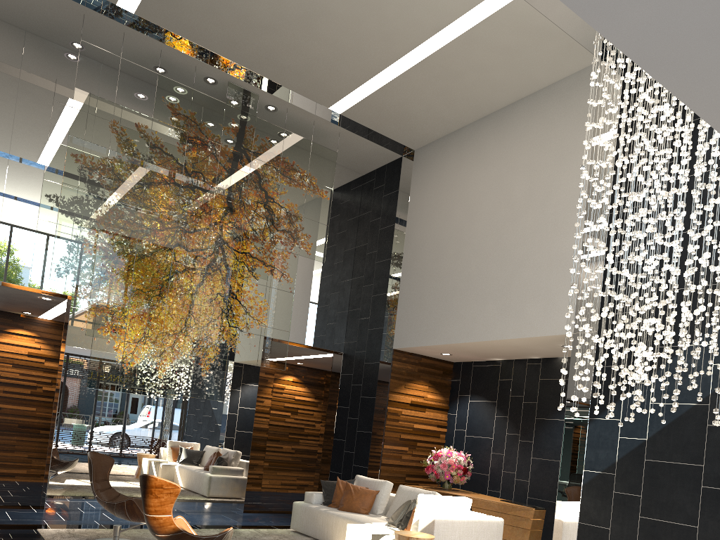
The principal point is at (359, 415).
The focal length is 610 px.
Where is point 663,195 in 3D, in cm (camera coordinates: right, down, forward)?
(235, -171, 470)

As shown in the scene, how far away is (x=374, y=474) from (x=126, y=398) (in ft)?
12.4

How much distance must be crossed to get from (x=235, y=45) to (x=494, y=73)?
3.15 metres

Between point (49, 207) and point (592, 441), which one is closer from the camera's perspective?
point (592, 441)

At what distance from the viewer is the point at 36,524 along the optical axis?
6.83 meters

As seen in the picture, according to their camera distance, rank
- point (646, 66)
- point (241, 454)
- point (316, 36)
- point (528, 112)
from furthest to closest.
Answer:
point (241, 454), point (528, 112), point (316, 36), point (646, 66)

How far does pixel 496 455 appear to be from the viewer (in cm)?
913

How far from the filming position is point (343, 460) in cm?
1012

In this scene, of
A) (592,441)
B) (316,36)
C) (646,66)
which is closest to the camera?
(646,66)

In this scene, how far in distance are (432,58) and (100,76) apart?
4.39 metres

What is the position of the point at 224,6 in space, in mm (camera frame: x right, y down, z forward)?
(-1493, -4511, 6687)

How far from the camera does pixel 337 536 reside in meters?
7.33

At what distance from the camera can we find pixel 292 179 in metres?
8.74

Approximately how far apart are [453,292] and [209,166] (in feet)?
12.0

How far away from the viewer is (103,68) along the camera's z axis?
8.06 meters

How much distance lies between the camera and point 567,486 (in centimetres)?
662

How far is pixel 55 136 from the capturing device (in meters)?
7.77

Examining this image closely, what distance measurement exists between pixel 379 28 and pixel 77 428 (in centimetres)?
612

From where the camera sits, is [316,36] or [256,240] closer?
[316,36]

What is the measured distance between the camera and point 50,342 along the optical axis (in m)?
10.4

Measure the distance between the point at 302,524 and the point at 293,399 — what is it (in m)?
5.62

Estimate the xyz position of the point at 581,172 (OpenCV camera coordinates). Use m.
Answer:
(2.53, -2.78, 6.92)

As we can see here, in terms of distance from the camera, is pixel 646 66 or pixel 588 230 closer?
pixel 646 66
